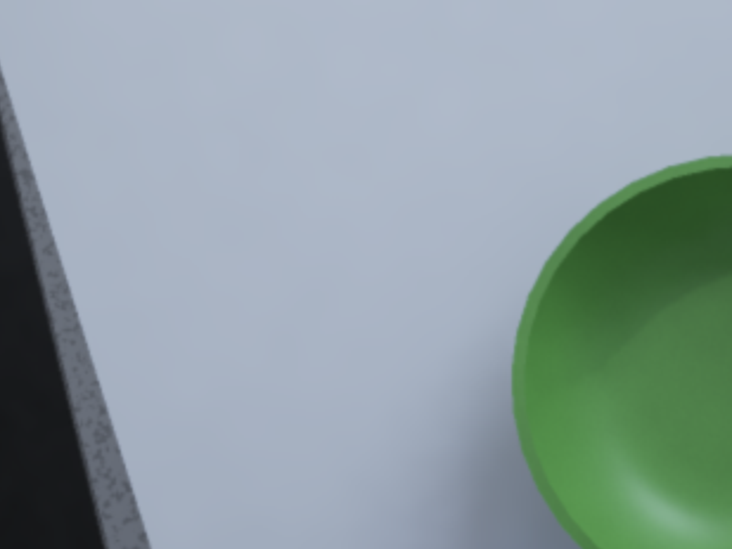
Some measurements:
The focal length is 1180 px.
Query: What distance is pixel <112, 10> from the camera at?
Result: 0.339 metres.
Query: What's the distance to pixel <254, 519> from the camera position?
Result: 0.304 metres.
Query: Is pixel <437, 453> at less than 0.1 metres from the camera? Reply YES or NO.
Result: NO.
Query: How far away does pixel <72, 500> sit from the point where this was shot?
Result: 1.094 metres.
